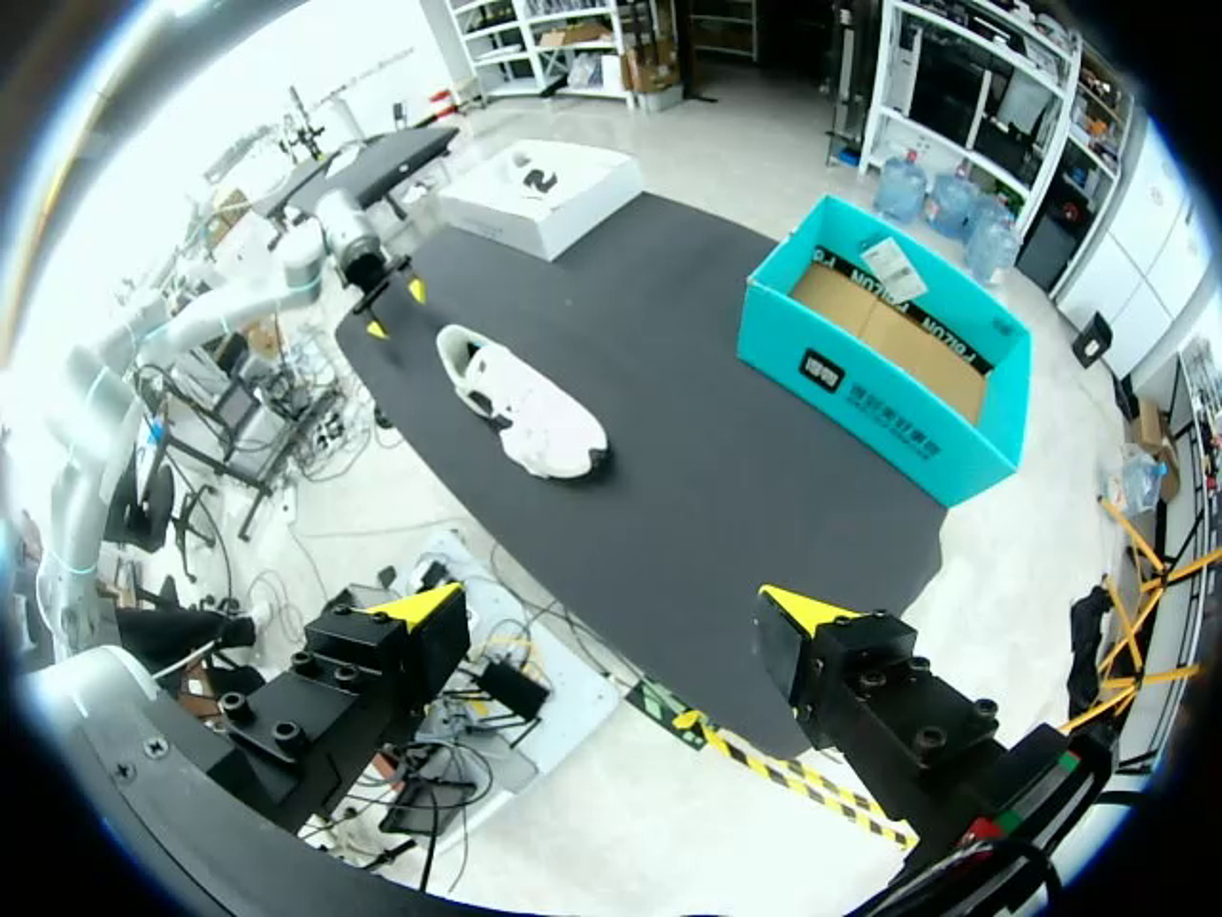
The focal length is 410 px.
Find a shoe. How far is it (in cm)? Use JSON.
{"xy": [554, 438], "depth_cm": 48.1}
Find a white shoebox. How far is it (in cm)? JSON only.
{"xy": [541, 191], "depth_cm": 77.8}
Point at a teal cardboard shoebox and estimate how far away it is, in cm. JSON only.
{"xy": [863, 323], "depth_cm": 55.1}
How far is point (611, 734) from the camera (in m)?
1.010
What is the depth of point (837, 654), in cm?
6.7
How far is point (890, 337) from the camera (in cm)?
53.5
